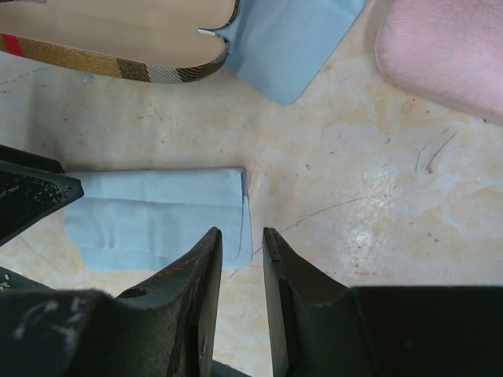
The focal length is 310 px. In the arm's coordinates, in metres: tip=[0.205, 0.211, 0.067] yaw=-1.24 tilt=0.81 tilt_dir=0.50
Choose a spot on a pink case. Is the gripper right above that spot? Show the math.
Pink case: pixel (438, 47)
Spot straight below the gripper: (259, 214)
Gap right in the picture ~ 0.093 m
Gap up in the picture ~ 0.091 m
Picture right, in the arm's axes = (cos(yaw), sin(yaw)) = (cos(-1.24), sin(-1.24)) = (0.325, -0.946)
Picture up, in the arm's axes = (-sin(yaw), cos(yaw)) = (0.946, 0.325)
Move = gap right * picture right + gap up * picture up = 0.093 * (0.325, -0.946) + 0.091 * (0.946, 0.325) = (0.116, -0.058) m
Target = tip + move = (0.205, 0.211) + (0.116, -0.058) = (0.321, 0.153) m
Distance to move = sqrt(0.116**2 + (-0.058)**2) = 0.130 m
Lined up (within 0.02 m)? 0.130 >= 0.02, so no
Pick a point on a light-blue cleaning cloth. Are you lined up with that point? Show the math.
Light-blue cleaning cloth: pixel (137, 220)
Spot straight below the gripper: (259, 214)
Gap right in the picture ~ -0.088 m
Gap up in the picture ~ -0.007 m
Picture right, in the arm's axes = (cos(yaw), sin(yaw)) = (cos(-1.24), sin(-1.24)) = (0.325, -0.946)
Picture up, in the arm's axes = (-sin(yaw), cos(yaw)) = (0.946, 0.325)
Move = gap right * picture right + gap up * picture up = -0.088 * (0.325, -0.946) + (-0.007) * (0.946, 0.325) = (-0.035, 0.081) m
Target = tip + move = (0.205, 0.211) + (-0.035, 0.081) = (0.170, 0.292) m
Distance to move = sqrt((-0.035)**2 + 0.081**2) = 0.088 m
Lined up (within 0.02 m)? 0.088 >= 0.02, so no
